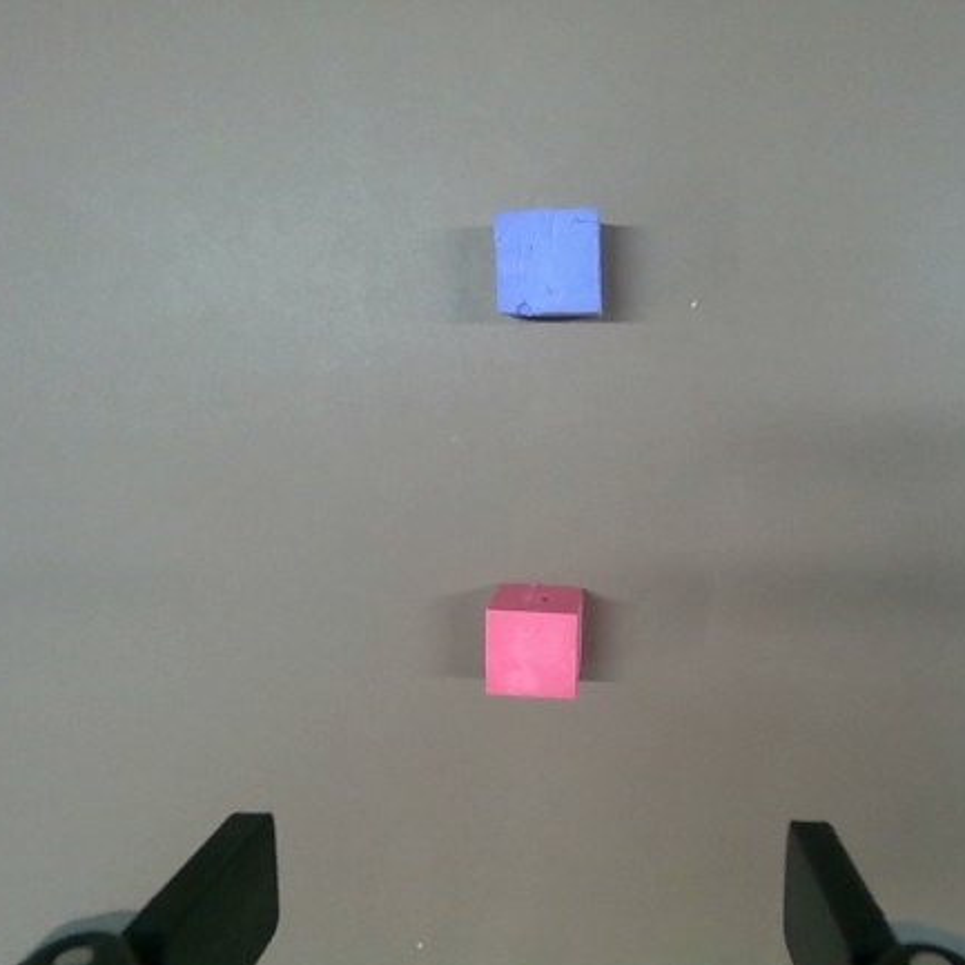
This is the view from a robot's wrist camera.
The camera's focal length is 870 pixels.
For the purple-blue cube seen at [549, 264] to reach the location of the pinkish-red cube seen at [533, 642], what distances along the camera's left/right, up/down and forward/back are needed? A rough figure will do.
Left by 13 millimetres; down by 228 millimetres; forward by 58 millimetres
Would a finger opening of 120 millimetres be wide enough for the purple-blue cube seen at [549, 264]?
Yes
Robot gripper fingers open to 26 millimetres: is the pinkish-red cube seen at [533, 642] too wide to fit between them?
Yes
